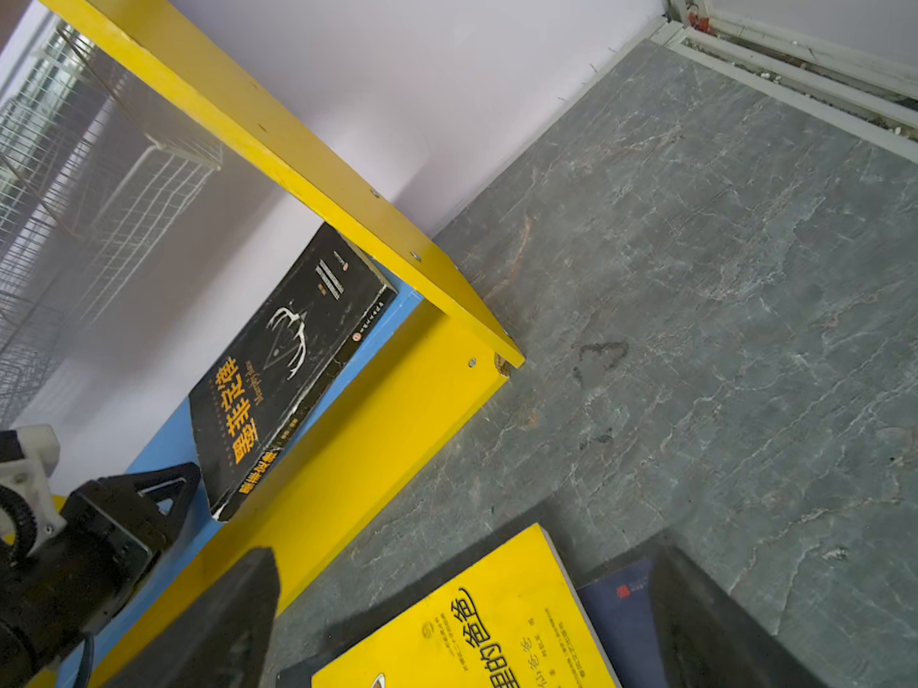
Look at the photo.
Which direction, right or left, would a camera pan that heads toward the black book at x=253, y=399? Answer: left
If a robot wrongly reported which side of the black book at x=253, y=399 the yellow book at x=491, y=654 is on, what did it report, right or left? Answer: left
